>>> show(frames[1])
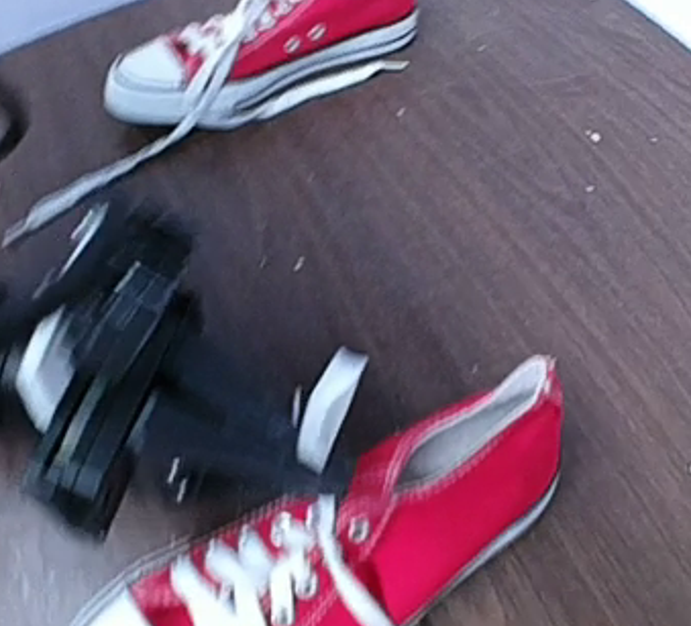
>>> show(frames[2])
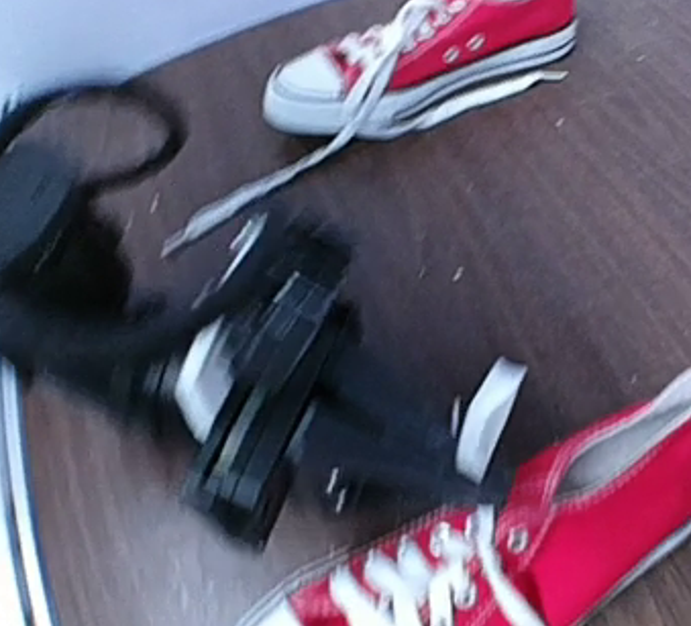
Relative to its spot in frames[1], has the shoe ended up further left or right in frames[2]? right
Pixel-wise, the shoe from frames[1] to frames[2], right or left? right
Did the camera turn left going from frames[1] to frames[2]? yes
